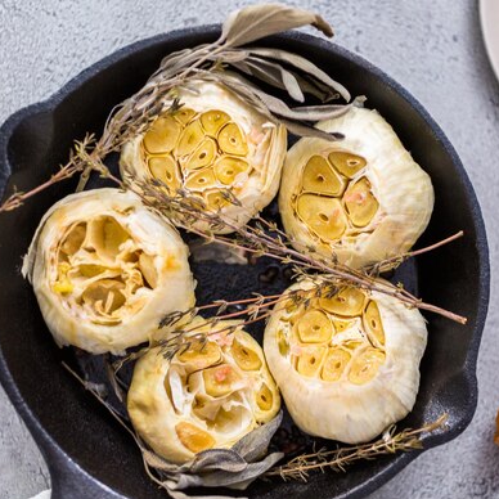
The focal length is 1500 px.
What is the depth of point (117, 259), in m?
0.53
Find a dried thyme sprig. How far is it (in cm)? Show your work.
Location: (273, 243)
Opposite edges: (126, 184), (466, 320)
Apparent size = √((466 - 126)² + (320 - 184)²) = 366 px
Physical size ≈ 13.1 cm
Distance from the camera = focal length × physical size / apparent size = 1500 × 13.1 / 366 = 53.7 cm
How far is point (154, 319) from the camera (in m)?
0.54
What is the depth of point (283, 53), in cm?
53.6
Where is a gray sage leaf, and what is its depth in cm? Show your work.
Location: (228, 476)
Opposite edges: (175, 486), (282, 457)
Apparent size = √((282 - 175)² + (486 - 457)²) = 111 px
Physical size ≈ 4.0 cm
Distance from the camera = focal length × physical size / apparent size = 1500 × 4.0 / 111 = 54.1 cm
